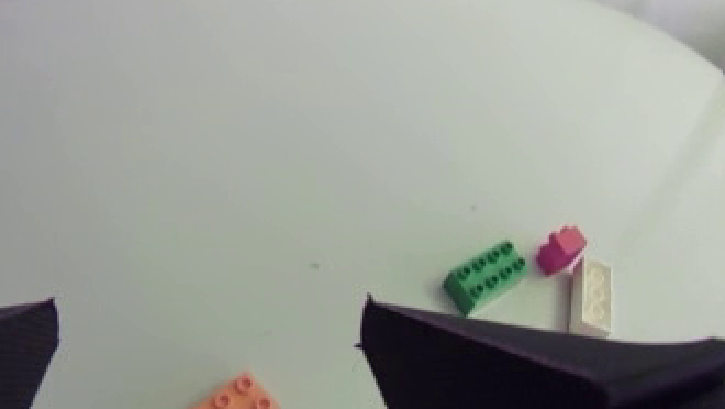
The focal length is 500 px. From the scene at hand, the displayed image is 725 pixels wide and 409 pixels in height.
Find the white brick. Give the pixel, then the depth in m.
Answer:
(592, 295), 0.361 m

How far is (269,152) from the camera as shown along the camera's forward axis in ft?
1.36

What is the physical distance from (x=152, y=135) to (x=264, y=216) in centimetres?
13.1

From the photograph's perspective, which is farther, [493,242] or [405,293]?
[493,242]

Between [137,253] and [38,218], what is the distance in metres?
0.09

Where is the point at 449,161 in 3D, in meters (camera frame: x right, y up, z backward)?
(0.081, 0.038, -0.453)

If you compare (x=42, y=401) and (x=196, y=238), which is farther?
(x=196, y=238)

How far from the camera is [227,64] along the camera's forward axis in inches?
19.11

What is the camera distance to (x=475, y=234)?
15.91 inches

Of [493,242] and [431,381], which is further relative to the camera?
[493,242]

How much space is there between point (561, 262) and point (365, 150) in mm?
195

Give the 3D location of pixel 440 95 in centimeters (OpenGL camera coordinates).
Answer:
(8.6, 11.1, -51.7)

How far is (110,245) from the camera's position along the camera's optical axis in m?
0.32

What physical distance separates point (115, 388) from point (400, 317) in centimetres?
24.0

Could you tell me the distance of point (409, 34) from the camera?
0.59 meters

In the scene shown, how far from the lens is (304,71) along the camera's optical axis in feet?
1.64

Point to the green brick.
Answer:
(486, 275)

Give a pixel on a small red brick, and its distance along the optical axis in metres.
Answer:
(559,249), 0.376 metres

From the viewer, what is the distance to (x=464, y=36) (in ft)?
2.02

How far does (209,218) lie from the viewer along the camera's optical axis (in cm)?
35.9
